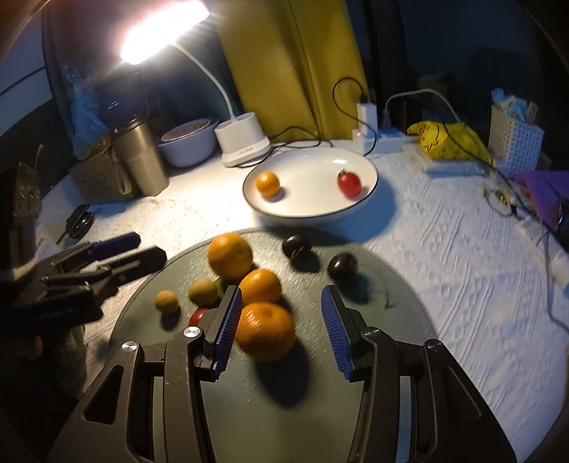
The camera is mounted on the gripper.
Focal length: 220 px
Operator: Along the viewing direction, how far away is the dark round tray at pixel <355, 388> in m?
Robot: Roughly 0.118 meters.
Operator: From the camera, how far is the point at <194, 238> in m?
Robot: Roughly 0.273 meters.
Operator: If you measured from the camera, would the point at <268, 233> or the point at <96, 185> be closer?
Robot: The point at <268, 233>.
